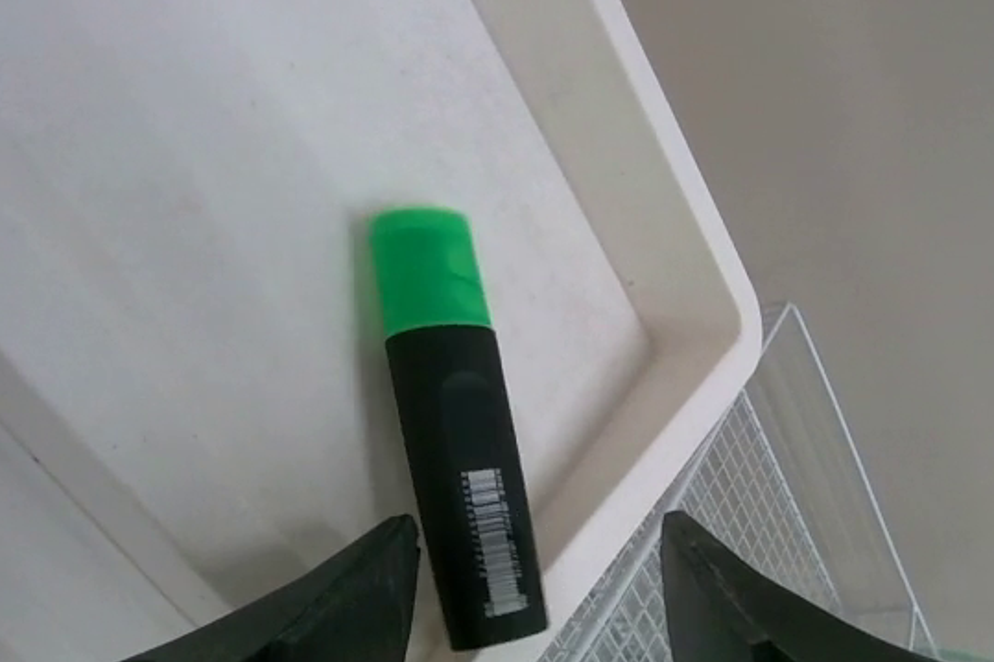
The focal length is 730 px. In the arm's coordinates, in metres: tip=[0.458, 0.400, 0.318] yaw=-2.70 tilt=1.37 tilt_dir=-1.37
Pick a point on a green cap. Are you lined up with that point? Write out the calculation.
Green cap: at (423, 251)
Going straight down, the gripper lands at: (454, 546)
Offset right in the picture ≈ -0.018 m
Offset up in the picture ≈ 0.068 m
Picture right, in the arm's axes = (cos(yaw), sin(yaw)) = (cos(-2.70), sin(-2.70)) = (-0.904, -0.427)
Picture up, in the arm's axes = (-sin(yaw), cos(yaw)) = (0.427, -0.904)
Move = offset right * picture right + offset up * picture up = -0.018 * (-0.904, -0.427) + 0.068 * (0.427, -0.904) = (0.045, -0.054) m
Target = tip + move = (0.458, 0.400) + (0.045, -0.054) = (0.503, 0.346) m
Length of the move = sqrt(0.045^2 + (-0.054)^2) = 0.070 m
Lined up (within 0.02 m)? 0.070 >= 0.02, so no
